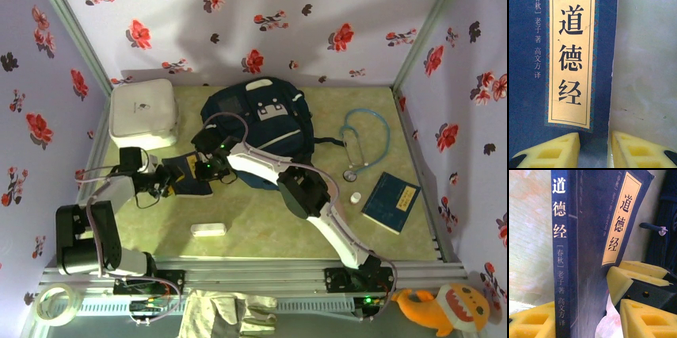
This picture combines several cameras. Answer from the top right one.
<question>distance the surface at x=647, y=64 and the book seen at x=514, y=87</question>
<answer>approximately 9.4 centimetres</answer>
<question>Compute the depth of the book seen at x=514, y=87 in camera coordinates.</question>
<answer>approximately 10.1 centimetres</answer>
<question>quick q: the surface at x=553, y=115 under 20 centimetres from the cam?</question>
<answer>yes</answer>
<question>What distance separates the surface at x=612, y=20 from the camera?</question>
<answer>approximately 7.6 centimetres</answer>
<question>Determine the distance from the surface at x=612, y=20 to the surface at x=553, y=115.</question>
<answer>approximately 7.2 centimetres</answer>
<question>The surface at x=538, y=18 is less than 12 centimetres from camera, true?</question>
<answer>yes</answer>
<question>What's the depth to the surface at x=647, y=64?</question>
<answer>approximately 8.2 centimetres</answer>
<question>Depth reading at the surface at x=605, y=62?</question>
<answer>approximately 8.0 centimetres</answer>
